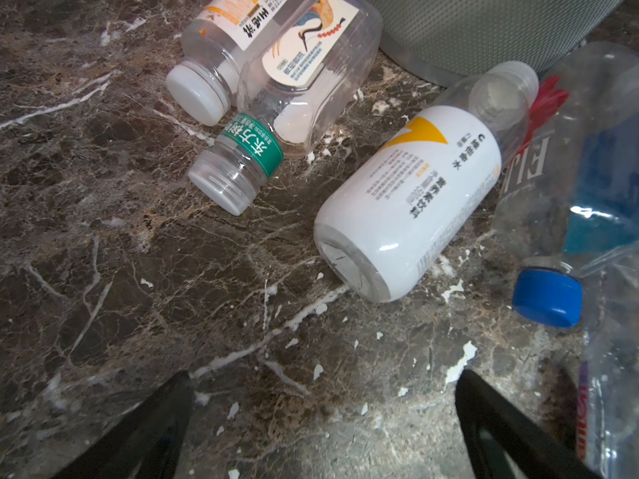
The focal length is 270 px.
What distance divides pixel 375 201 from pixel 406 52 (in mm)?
171

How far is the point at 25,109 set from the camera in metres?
0.21

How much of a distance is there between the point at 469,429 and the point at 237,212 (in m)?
0.15

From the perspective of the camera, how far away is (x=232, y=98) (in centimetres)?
19.2

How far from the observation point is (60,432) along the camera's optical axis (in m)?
0.16

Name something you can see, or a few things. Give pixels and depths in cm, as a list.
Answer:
- green-banded bottle (245, 162): 16.1 cm

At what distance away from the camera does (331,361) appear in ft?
0.57

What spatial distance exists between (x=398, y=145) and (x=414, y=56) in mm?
130

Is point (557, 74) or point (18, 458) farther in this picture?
point (557, 74)

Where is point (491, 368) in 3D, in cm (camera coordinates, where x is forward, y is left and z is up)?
(17.8, -11.3, -7.9)

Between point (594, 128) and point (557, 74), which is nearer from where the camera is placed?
point (594, 128)

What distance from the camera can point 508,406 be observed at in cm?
7.6

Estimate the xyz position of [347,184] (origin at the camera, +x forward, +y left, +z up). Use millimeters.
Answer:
(148, -15, 29)

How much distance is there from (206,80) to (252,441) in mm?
213

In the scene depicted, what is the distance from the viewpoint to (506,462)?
0.266 feet

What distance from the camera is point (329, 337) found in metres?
0.18

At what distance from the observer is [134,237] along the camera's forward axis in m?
0.19

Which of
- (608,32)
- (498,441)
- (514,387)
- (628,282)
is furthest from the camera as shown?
(608,32)
